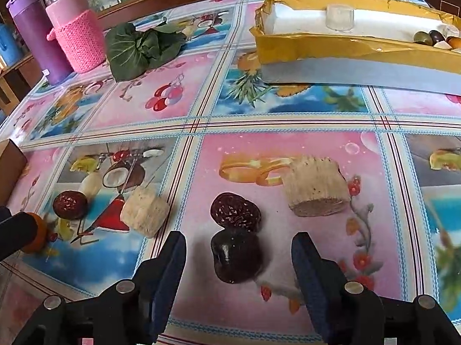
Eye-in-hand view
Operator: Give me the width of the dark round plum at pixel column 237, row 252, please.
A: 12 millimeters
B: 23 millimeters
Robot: B
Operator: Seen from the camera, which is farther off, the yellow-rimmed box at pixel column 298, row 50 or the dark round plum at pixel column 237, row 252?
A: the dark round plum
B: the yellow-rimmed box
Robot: B
